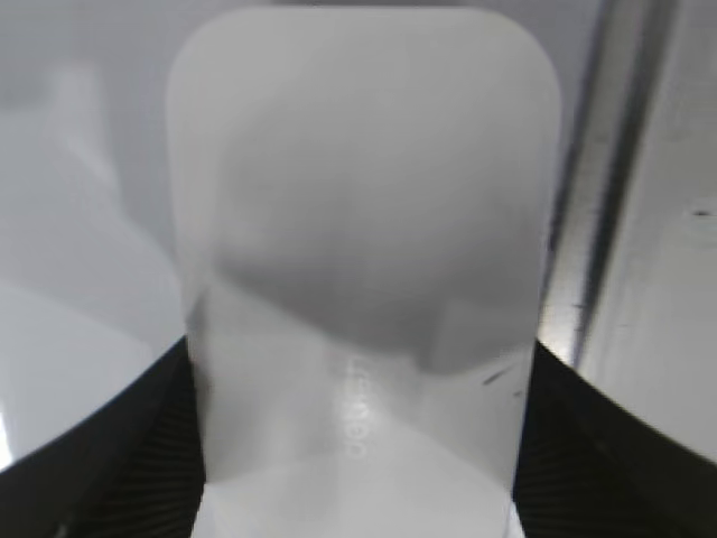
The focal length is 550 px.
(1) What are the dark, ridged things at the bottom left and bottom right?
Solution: They look like the fingers of the gripper.
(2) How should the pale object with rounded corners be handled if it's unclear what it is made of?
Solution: Hold it gently by its two long sides and avoid squeezing hard, in case it is soft or fragile.
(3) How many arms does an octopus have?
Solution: An octopus has eight arms.
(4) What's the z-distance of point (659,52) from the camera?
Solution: Approx. 4.3 inches.
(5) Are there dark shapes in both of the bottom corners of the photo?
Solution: Yes, there is a dark shape in each bottom corner.
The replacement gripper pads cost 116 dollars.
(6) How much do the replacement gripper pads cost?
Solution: They cost 116 dollars.
